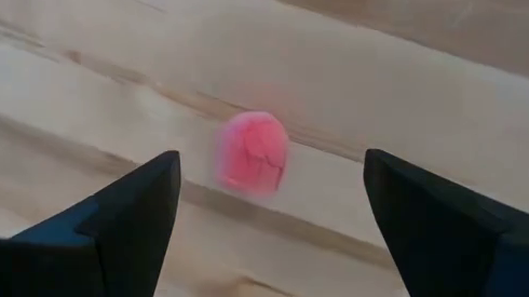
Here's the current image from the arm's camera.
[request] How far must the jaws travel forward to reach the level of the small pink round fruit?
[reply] approximately 0.035 m
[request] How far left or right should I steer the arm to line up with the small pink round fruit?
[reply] left: 0.006 m
